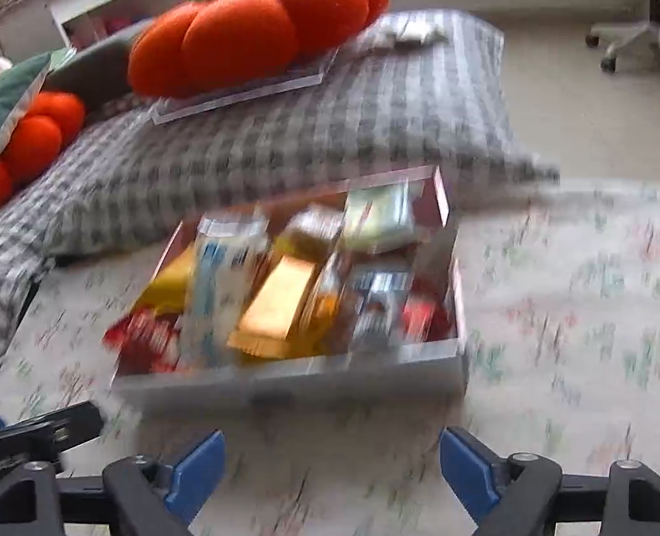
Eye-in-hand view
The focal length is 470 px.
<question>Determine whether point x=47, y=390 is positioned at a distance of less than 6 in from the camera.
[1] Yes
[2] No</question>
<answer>[2] No</answer>
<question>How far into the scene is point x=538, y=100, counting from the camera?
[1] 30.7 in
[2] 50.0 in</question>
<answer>[2] 50.0 in</answer>
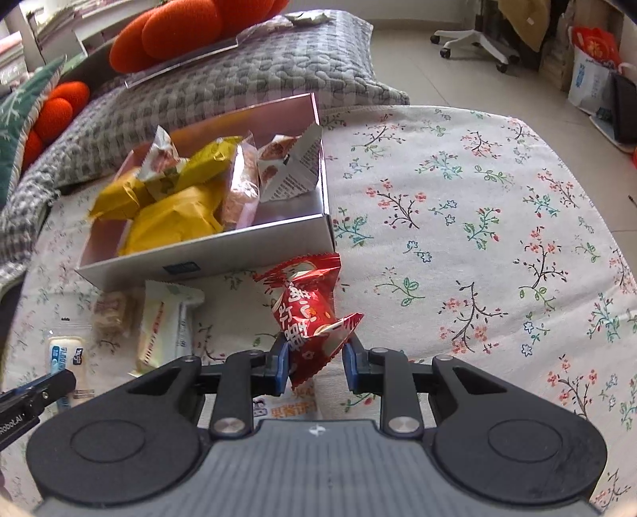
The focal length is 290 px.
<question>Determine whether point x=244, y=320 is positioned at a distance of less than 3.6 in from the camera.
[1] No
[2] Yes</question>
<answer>[1] No</answer>
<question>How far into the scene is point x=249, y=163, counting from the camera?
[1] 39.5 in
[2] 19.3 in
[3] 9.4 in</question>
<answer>[3] 9.4 in</answer>
